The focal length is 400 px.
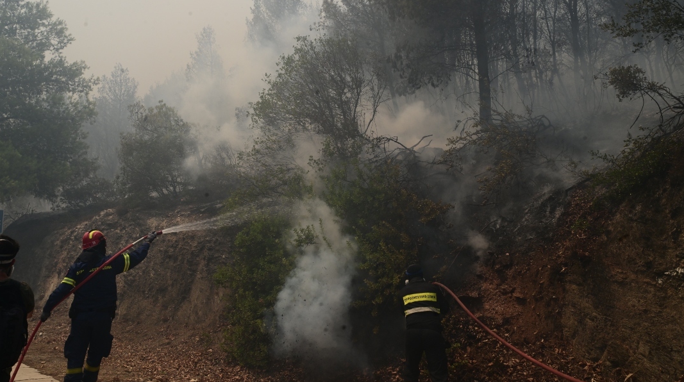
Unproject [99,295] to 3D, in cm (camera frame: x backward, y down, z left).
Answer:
(-539, 139, 323)

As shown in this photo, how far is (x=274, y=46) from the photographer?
100 ft

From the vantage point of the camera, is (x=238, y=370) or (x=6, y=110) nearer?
(x=238, y=370)

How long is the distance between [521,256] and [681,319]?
2769mm

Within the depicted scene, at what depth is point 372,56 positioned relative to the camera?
1687cm

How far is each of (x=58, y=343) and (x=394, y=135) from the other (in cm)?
1464

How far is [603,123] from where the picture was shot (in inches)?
518

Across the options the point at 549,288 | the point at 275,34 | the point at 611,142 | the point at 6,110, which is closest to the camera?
the point at 549,288

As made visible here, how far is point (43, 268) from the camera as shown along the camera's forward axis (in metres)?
16.4

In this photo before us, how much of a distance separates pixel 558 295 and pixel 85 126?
4579cm

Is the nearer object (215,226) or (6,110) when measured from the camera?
(215,226)

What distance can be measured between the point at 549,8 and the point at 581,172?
17.6 metres

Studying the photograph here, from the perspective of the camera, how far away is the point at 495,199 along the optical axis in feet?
30.1

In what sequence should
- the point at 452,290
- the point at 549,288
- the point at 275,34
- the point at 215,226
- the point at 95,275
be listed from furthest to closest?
1. the point at 275,34
2. the point at 215,226
3. the point at 452,290
4. the point at 549,288
5. the point at 95,275

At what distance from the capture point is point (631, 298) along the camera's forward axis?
5479 mm

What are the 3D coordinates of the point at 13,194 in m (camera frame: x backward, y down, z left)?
(-16.70, 0.14, 13.53)

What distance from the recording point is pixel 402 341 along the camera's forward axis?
7.37 metres

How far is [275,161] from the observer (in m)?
12.7

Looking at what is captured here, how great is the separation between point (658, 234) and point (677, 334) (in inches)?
54.9

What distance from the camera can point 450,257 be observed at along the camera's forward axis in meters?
8.37

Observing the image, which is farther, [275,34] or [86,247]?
[275,34]

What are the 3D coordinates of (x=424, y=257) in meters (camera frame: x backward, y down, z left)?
(-8.54, 1.40, -1.74)

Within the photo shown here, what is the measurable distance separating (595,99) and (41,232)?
1051 inches
